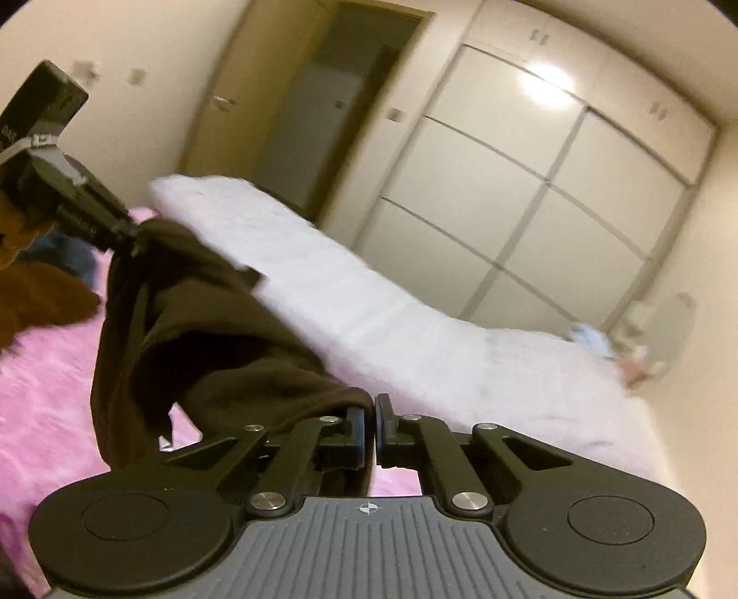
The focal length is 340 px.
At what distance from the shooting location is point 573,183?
163.4 centimetres

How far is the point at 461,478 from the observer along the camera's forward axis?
0.209 feet

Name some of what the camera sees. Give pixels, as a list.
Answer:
- dark brown garment (222,349)

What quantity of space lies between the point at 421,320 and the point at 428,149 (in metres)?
1.293

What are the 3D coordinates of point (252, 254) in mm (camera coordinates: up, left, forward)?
(216, 353, 1069)

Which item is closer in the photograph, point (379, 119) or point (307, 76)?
point (379, 119)

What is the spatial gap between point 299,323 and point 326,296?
0.561 feet

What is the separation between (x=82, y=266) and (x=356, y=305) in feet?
2.738

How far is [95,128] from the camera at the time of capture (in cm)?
123.7

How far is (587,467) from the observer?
0.197 ft

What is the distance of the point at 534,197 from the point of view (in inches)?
69.59

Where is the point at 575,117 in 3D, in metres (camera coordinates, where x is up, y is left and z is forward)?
(1.203, -1.264, 1.486)

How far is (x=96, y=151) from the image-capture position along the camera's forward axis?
4.380 feet

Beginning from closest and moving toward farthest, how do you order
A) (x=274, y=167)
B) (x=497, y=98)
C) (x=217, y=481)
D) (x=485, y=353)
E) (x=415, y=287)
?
(x=217, y=481) → (x=485, y=353) → (x=497, y=98) → (x=415, y=287) → (x=274, y=167)

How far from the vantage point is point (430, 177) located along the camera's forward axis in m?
1.994

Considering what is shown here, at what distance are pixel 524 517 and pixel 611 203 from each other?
7.246 feet

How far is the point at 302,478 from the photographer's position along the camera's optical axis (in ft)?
0.218
